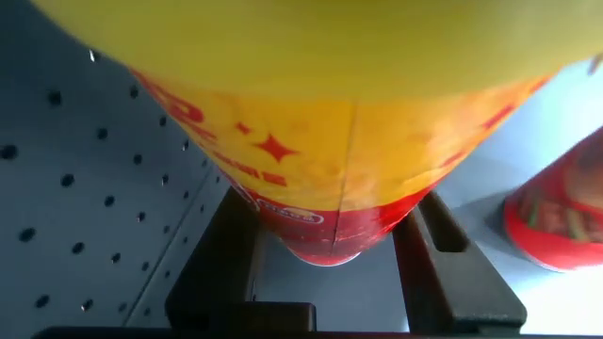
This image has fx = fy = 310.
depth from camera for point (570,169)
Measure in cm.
17.4 cm.
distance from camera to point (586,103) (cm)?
26.2 cm.
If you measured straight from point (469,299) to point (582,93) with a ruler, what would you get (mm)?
304 mm.
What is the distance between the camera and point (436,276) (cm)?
7.2 cm.
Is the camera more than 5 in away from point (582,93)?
Yep.
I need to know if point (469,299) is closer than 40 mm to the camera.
Nope.
